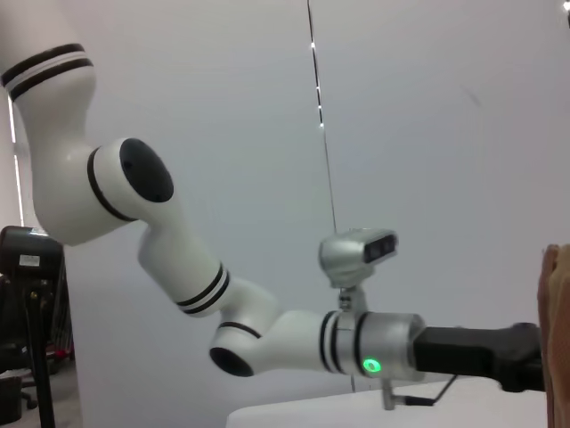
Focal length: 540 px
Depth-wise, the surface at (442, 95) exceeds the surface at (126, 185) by 396 millimetres.
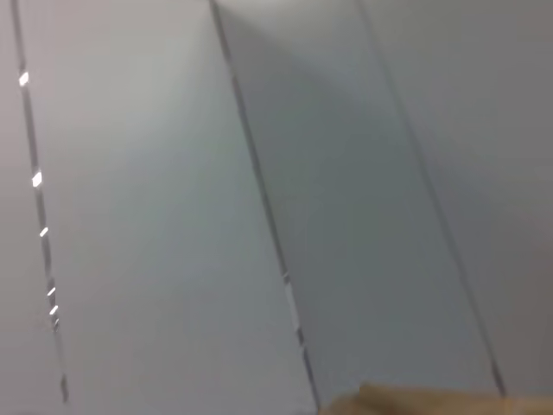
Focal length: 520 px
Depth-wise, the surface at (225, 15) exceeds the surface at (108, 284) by 246 millimetres.
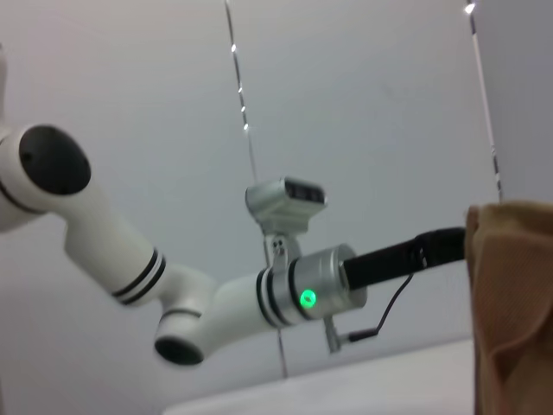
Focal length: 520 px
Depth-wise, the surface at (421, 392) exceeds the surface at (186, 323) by 182 millimetres.
